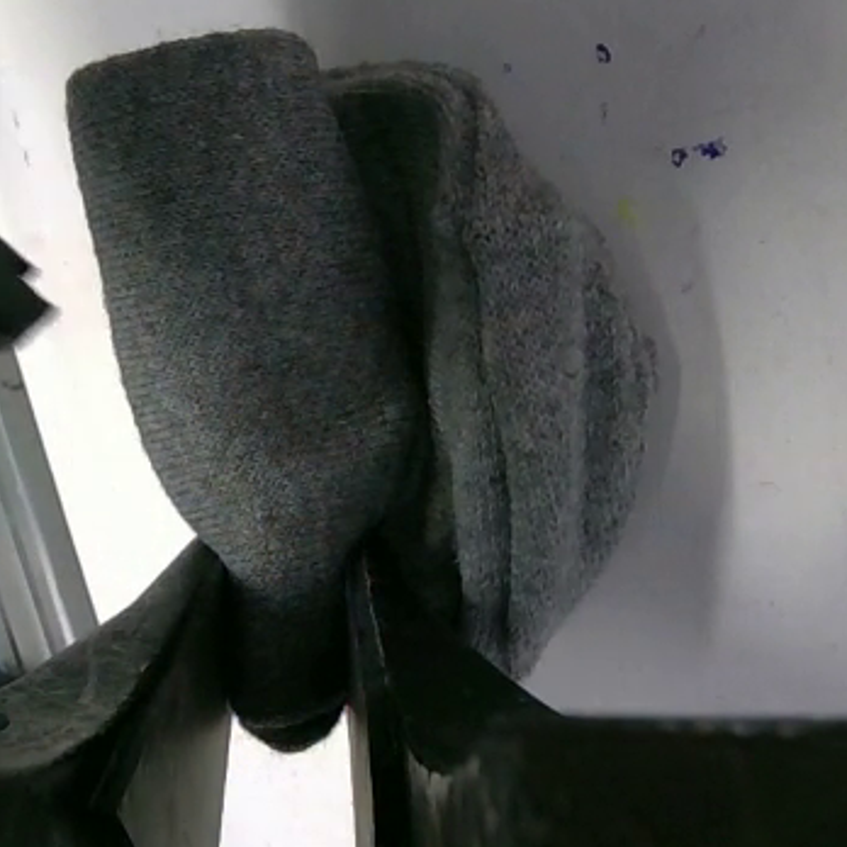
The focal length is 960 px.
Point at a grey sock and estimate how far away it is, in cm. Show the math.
Position in the image: (373, 334)
Opposite edges: (140, 423), (608, 271)
Span in the image = √((608 - 140)² + (423 - 271)²) = 492 px
Actual span ≈ 6.0 cm
Depth = focal length · actual span / span in the image = 960 · 6.0 / 492 = 11.7 cm
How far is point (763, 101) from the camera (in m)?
0.099
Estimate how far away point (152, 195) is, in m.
0.113
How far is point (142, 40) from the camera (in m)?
0.167
